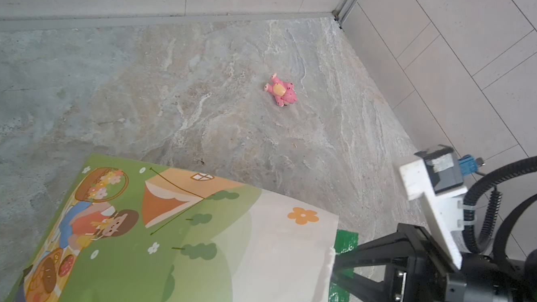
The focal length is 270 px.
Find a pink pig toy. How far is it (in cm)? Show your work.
Pixel: (283, 92)
Endpoints: (271, 79), (293, 103)
Size in pixels = sqrt((293 - 271)^2 + (103 - 79)^2) = 33 px
Physical size: about 6.6 cm
Depth = focal length * physical size / size in pixels = 270 * 6.6 / 33 = 54.0 cm
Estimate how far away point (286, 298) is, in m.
0.17
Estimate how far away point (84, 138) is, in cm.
36.5
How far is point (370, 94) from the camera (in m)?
0.70
